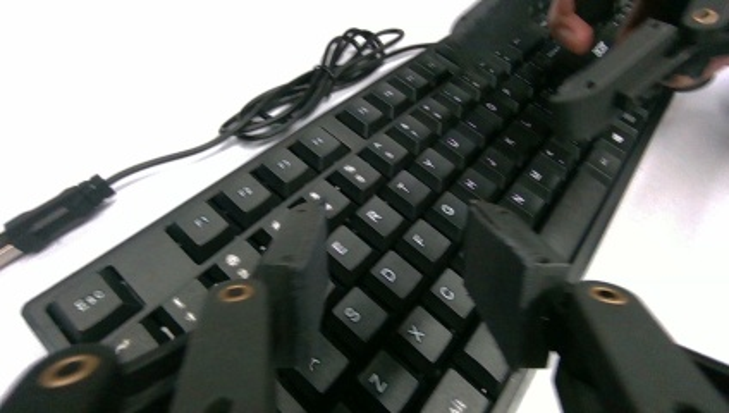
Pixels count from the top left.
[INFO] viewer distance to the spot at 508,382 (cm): 11.8
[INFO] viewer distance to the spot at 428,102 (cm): 18.4
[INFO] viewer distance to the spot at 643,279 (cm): 16.6
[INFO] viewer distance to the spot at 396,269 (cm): 13.0
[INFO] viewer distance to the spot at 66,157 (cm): 15.9
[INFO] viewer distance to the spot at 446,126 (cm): 18.1
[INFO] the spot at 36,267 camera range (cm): 13.1
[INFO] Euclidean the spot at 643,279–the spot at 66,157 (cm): 26.0
